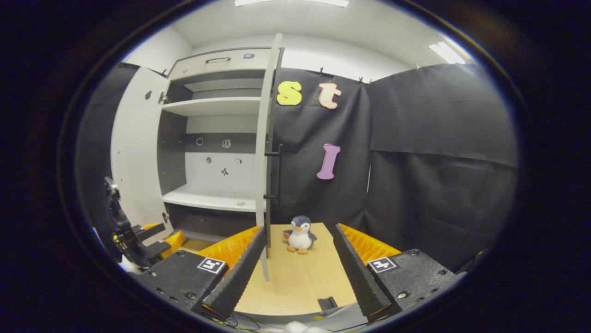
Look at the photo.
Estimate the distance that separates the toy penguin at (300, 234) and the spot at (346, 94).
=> 119.6 cm
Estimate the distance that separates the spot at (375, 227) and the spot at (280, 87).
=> 148.0 cm
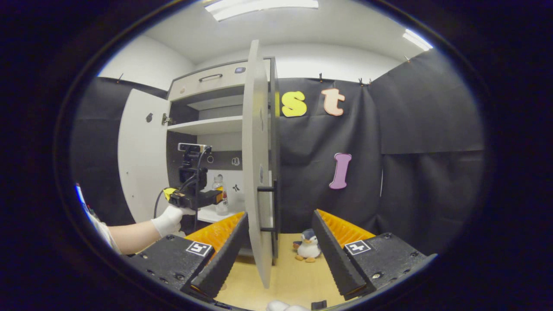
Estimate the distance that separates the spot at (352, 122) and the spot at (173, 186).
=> 122.8 cm
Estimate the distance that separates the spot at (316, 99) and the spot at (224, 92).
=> 71.9 cm
